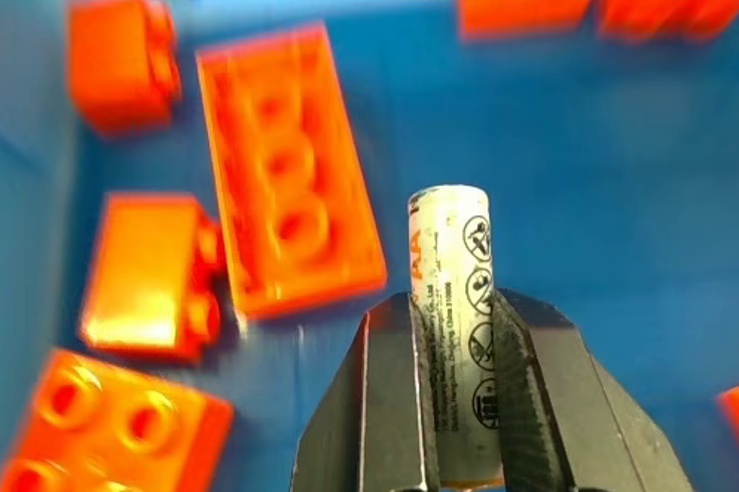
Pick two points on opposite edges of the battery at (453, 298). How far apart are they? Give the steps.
True size ≈ 4.9 cm
Endpoints: (446, 185), (465, 489)
Apparent size = √((465 - 446)² + (489 - 185)²) = 305 px
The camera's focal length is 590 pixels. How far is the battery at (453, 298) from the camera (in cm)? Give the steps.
Depth = focal length · true size / apparent size = 590 · 4.9 / 305 = 9.5 cm
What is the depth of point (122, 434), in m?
0.110
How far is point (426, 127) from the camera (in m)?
0.154
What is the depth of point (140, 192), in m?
0.151
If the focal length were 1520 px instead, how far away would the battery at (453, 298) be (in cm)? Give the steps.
Depth = focal length · true size / apparent size = 1520 · 4.9 / 305 = 24.4 cm
